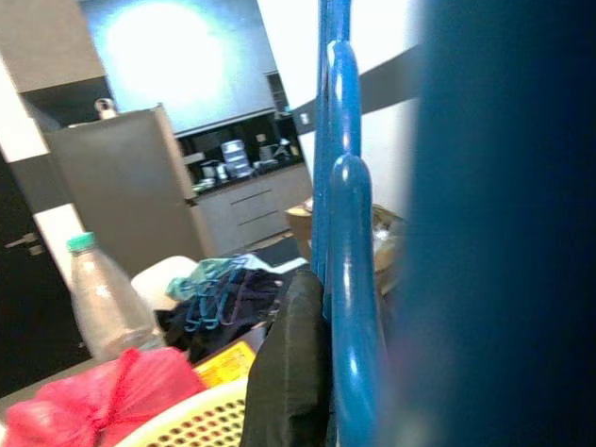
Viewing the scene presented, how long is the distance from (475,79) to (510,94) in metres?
0.024

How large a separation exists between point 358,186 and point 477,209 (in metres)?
0.047

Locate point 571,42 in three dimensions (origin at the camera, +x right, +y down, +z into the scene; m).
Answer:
(0.053, -0.035, 0.073)

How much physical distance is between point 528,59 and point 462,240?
45 mm

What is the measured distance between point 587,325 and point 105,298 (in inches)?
18.88

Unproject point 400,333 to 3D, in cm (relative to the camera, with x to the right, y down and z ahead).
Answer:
(2.0, 2.2, 7.5)

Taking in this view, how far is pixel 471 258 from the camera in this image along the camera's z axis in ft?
0.296

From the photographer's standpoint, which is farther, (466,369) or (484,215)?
(484,215)

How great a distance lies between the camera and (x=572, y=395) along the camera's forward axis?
0.204 ft

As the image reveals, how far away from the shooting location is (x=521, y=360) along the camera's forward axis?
65mm

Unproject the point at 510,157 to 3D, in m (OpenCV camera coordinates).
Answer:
(0.046, -0.014, 0.081)

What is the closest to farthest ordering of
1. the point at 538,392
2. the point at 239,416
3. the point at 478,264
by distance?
the point at 538,392 < the point at 478,264 < the point at 239,416

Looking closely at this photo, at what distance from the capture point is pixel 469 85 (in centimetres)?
11.0

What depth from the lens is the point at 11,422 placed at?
0.362 m

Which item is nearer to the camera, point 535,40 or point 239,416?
point 535,40

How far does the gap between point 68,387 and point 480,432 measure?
0.449 metres

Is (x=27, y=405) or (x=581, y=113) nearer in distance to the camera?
(x=581, y=113)

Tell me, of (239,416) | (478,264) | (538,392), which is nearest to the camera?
(538,392)

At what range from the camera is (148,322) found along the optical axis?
1.614 ft

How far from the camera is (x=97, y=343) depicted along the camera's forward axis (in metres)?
0.447

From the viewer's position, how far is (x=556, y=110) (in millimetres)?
72

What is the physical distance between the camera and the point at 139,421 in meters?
0.369
